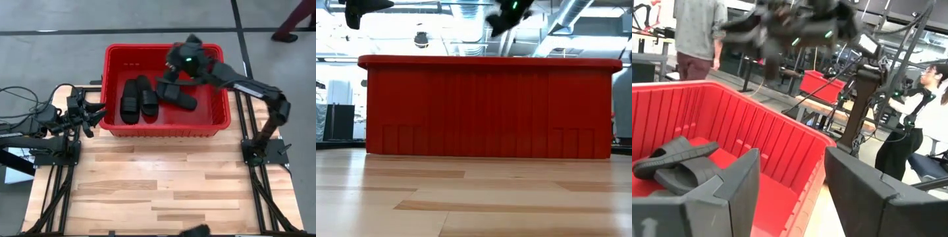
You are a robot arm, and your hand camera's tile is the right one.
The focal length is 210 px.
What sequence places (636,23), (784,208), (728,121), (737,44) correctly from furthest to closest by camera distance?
1. (636,23)
2. (728,121)
3. (784,208)
4. (737,44)

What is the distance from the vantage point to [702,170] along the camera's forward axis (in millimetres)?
455

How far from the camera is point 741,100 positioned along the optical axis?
64.5 centimetres

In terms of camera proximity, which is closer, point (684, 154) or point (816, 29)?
point (816, 29)

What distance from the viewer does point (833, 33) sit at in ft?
1.295

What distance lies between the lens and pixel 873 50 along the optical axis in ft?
1.850

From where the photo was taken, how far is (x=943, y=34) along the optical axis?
4221 millimetres

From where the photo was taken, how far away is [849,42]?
0.436 metres

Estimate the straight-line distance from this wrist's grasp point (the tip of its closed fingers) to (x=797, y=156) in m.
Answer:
0.517

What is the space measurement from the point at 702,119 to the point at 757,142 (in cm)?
20.3

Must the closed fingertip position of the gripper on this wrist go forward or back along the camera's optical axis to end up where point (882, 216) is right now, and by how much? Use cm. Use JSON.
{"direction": "back", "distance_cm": 4.8}

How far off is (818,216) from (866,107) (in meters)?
0.354

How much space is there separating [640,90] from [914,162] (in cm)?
263.0

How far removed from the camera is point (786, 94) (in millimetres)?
4855

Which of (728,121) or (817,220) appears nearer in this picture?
(817,220)

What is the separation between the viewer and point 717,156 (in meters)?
0.654

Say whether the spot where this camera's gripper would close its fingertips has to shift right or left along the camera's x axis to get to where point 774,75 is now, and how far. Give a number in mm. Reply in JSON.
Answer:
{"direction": "left", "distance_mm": 29}

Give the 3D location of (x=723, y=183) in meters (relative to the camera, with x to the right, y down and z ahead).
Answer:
(-0.021, 0.021, 0.066)

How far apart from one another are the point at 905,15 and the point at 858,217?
16.309 ft

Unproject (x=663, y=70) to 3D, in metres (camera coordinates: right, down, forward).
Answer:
(-2.123, -0.800, 3.408)

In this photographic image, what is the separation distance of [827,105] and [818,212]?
1.564 m

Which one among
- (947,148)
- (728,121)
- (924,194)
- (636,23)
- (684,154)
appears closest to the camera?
(924,194)

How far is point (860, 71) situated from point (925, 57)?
4642mm

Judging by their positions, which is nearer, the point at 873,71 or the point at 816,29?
the point at 816,29

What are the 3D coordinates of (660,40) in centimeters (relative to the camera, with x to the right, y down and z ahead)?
(-206.2, -125.5, 323.8)

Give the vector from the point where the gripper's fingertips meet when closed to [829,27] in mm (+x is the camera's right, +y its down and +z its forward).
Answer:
(68, -183, 277)

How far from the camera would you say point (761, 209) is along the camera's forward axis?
0.532 m
